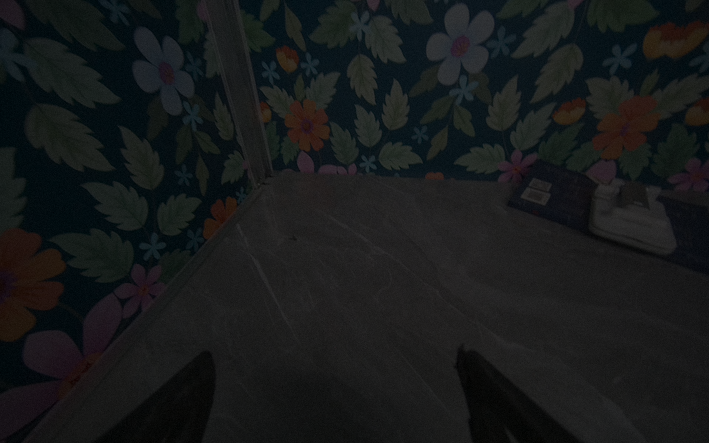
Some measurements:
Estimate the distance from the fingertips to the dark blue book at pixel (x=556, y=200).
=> 392 millimeters
